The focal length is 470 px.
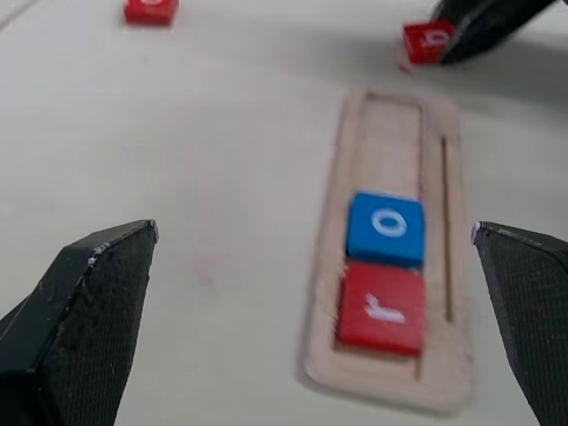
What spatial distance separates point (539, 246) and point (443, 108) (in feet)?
0.627

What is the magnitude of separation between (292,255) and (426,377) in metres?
0.070

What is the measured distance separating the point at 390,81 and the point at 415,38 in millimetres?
38

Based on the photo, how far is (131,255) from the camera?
88 millimetres

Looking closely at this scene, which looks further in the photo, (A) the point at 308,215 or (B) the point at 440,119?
(B) the point at 440,119

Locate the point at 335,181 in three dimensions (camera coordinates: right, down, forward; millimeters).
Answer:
(24, -15, 221)

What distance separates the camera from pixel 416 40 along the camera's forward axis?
285mm

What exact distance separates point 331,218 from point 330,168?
0.033 metres

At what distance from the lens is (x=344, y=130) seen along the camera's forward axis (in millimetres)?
244

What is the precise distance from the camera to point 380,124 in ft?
0.816

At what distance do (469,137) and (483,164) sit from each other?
0.020m

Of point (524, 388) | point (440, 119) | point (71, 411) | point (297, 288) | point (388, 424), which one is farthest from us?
point (440, 119)

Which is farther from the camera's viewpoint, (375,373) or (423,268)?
(423,268)

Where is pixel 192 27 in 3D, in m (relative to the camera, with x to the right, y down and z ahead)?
(-0.060, -0.122, 0.301)

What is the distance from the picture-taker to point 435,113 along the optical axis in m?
0.253

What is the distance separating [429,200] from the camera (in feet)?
0.700

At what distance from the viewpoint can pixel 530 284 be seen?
8.3 cm

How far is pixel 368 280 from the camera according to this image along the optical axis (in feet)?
0.593

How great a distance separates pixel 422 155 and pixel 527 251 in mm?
154

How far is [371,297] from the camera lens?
17.7cm

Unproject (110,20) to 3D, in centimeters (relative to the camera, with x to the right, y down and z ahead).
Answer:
(-11.5, -12.8, 30.1)

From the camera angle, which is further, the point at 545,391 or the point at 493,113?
the point at 493,113

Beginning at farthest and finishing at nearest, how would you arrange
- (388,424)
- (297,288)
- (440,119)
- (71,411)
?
(440,119) > (297,288) > (388,424) > (71,411)
